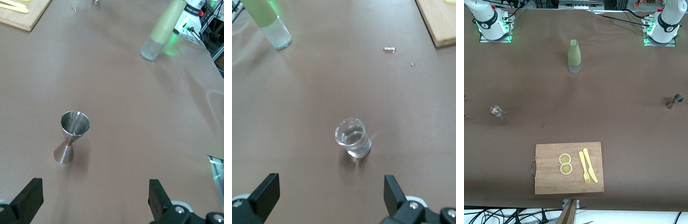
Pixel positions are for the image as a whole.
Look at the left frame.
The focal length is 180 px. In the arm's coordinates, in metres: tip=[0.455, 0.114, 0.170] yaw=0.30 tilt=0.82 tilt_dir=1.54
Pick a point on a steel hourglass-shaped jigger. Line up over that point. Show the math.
Steel hourglass-shaped jigger: at (72, 140)
Spot straight below the gripper: (67, 216)
Gap right in the image ~ -0.015 m (as if seen from straight overhead; perspective puts the point's pixel right of the landing spot)
Gap up in the image ~ 0.098 m
Image right, in the arm's axes = (cos(yaw), sin(yaw)) = (cos(0.30), sin(0.30)) = (0.955, 0.296)
Image up, in the arm's axes = (-sin(yaw), cos(yaw)) = (-0.296, 0.955)
Move = gap right * image right + gap up * image up = -0.015 * (0.955, 0.296) + 0.098 * (-0.296, 0.955) = (-0.043, 0.089) m
New position = tip + move = (0.455, 0.114) + (-0.043, 0.089) = (0.412, 0.203) m
Distance to move = sqrt((-0.043)**2 + 0.089**2) = 0.099 m
Lined up before moving (within 0.02 m)? 0.099 >= 0.02, so no
